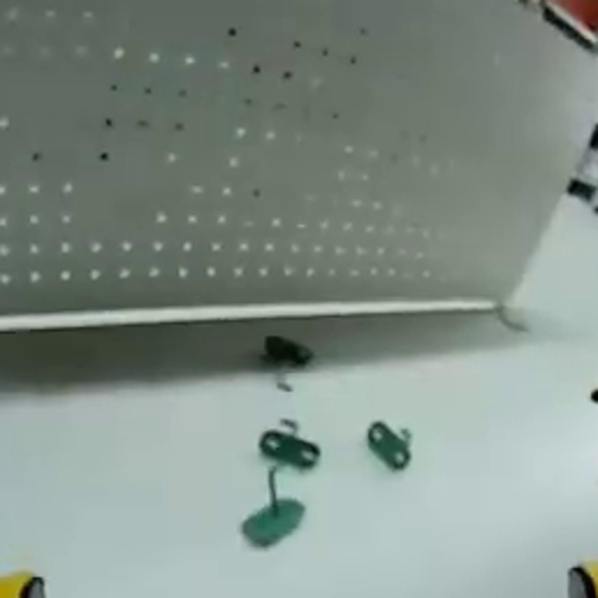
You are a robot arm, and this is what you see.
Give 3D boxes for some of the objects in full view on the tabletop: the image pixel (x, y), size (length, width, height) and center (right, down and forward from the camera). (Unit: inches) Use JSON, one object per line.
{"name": "green plastic part", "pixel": [293, 450], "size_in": [1.6, 0.6, 0.7], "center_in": [-0.3, 4.3, 13.4]}
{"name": "green plastic part", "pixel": [392, 448], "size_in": [1.6, 0.7, 0.7], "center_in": [2.7, 4.5, 14.6]}

